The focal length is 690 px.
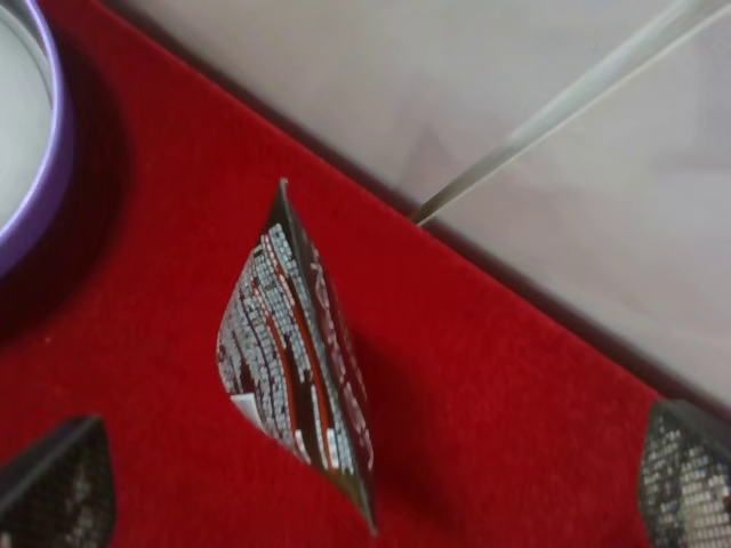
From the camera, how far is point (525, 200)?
0.241 meters

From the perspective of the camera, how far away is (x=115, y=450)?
0.113 metres

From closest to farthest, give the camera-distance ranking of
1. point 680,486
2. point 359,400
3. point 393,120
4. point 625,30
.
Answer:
1. point 680,486
2. point 625,30
3. point 359,400
4. point 393,120

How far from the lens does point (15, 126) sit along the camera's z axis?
0.264 metres

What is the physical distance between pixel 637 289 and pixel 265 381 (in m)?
0.141

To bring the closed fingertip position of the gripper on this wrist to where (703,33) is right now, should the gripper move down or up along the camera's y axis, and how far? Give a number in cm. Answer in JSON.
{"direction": "up", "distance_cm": 7.7}

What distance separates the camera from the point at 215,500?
264 mm

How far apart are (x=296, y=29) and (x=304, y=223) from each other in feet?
0.265

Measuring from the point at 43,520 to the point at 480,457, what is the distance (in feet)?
0.715

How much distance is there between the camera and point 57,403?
257mm

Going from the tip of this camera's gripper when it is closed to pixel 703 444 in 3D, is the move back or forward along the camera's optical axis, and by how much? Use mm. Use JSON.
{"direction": "back", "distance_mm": 21}

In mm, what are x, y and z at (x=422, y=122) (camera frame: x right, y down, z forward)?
(18, -52, 236)

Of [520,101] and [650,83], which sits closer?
[650,83]

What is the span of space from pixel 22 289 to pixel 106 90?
3.27 inches

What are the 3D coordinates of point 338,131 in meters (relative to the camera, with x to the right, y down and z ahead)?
(-0.012, -0.058, 0.282)

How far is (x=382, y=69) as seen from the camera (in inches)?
8.65

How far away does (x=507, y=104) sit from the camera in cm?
19.7

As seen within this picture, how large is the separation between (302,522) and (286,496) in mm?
12

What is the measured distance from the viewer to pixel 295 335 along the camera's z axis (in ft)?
0.561

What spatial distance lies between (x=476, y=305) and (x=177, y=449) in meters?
0.133

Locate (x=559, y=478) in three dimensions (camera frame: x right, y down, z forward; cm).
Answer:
(7.9, 8.5, 29.2)

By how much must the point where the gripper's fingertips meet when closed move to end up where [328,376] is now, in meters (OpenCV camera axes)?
(-0.012, -0.006, 0.041)

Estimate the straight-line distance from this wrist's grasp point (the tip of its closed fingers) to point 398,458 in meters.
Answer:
0.165

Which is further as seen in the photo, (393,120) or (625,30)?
(393,120)

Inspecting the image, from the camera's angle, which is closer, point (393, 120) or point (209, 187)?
point (393, 120)

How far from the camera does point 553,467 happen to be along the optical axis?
0.957 ft

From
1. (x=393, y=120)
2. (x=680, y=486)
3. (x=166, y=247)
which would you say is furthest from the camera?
(x=166, y=247)
